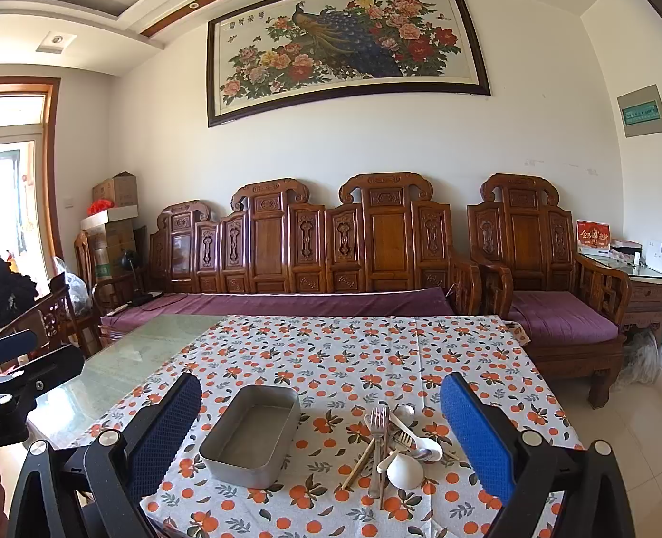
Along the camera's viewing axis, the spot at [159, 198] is 197.6 cm out.
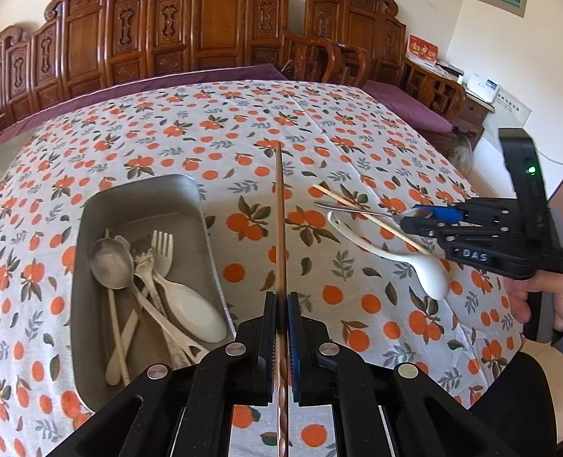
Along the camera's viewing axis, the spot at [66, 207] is 25.6 cm out.
